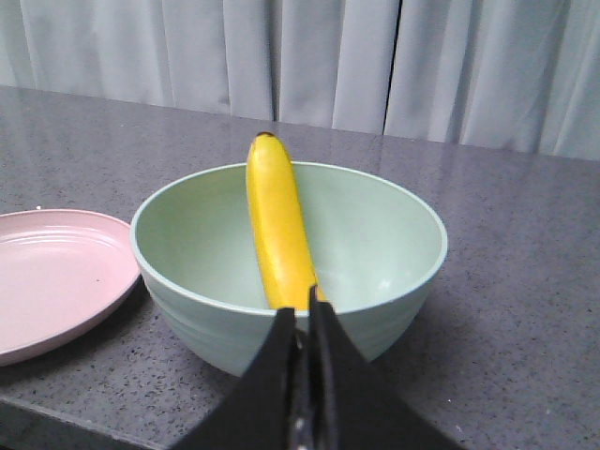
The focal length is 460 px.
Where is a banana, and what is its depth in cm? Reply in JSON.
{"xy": [286, 266], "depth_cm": 31.3}
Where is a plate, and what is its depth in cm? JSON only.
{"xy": [69, 269], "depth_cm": 40.0}
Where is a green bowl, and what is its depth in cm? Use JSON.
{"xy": [378, 241], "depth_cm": 36.2}
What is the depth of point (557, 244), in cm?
48.1
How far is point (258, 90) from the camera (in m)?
0.82
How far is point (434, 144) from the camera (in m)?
0.76
